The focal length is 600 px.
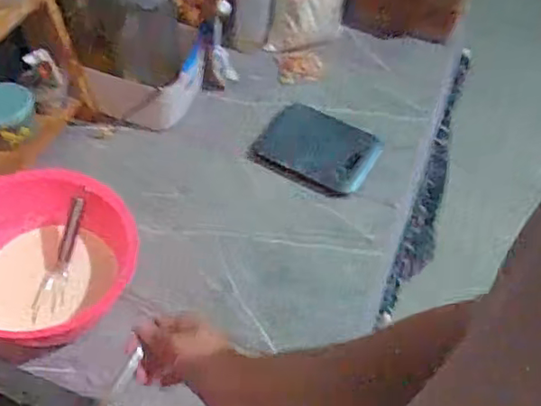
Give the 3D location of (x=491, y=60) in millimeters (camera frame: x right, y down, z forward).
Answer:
(392, -251, 1092)

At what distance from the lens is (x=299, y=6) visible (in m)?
1.035

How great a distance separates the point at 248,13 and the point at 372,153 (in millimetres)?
328

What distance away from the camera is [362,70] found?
1105mm

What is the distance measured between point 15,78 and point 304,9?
0.486 meters

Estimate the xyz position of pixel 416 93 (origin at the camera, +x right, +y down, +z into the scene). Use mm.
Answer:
(276, -207, 1160)

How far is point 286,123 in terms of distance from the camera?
3.142ft

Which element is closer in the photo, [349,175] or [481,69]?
[349,175]

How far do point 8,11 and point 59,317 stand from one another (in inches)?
15.18

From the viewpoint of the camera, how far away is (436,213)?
3.304 feet

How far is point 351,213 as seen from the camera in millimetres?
927

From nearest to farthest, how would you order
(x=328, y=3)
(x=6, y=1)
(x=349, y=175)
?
(x=6, y=1)
(x=349, y=175)
(x=328, y=3)

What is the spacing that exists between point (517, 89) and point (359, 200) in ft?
1.314

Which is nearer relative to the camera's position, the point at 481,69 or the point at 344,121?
the point at 344,121

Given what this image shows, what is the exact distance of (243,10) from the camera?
1.024m

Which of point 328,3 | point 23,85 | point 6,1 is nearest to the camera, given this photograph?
point 6,1

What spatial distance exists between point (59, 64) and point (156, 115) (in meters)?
0.167

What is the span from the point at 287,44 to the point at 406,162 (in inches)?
11.88

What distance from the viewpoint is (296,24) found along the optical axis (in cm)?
105.4

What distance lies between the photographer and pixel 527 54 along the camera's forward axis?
3.558ft

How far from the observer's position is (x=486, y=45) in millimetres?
1087

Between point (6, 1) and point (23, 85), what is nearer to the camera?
point (6, 1)

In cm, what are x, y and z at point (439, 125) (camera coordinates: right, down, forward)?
(28.9, -13.1, 104.6)
